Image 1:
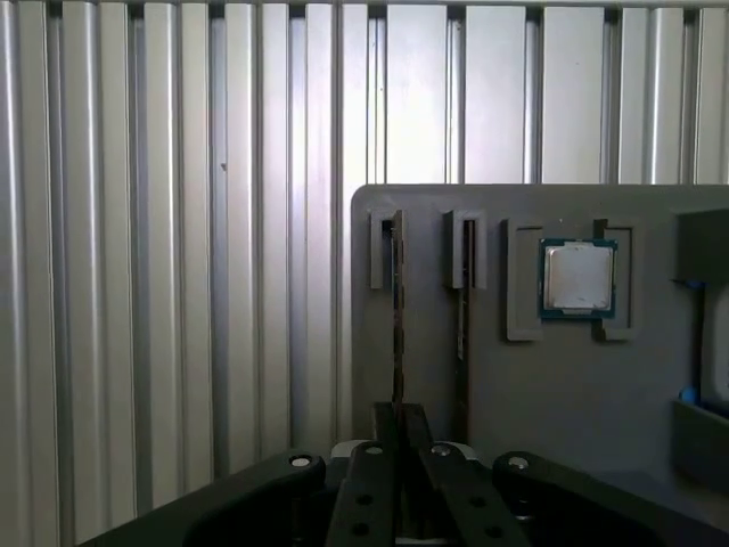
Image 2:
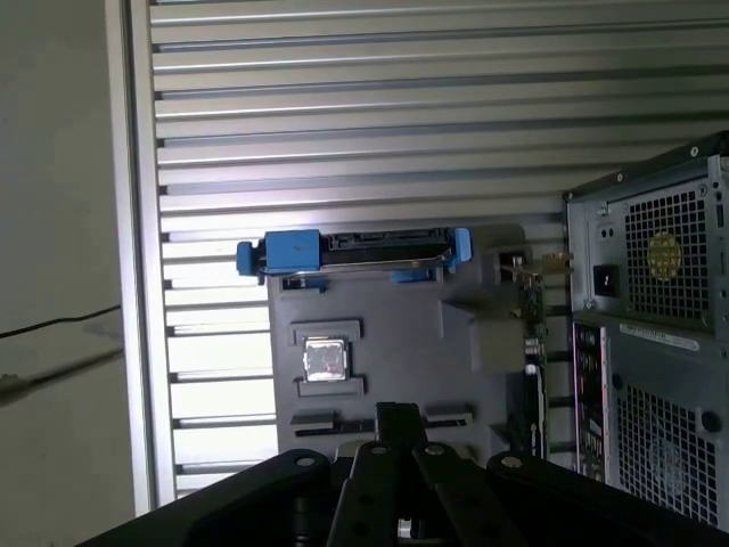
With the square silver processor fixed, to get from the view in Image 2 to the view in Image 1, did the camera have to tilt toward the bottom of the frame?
Yes
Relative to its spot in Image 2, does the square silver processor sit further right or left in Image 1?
Right
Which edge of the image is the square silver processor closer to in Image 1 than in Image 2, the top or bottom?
Top
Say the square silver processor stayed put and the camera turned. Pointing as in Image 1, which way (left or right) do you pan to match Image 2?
Right
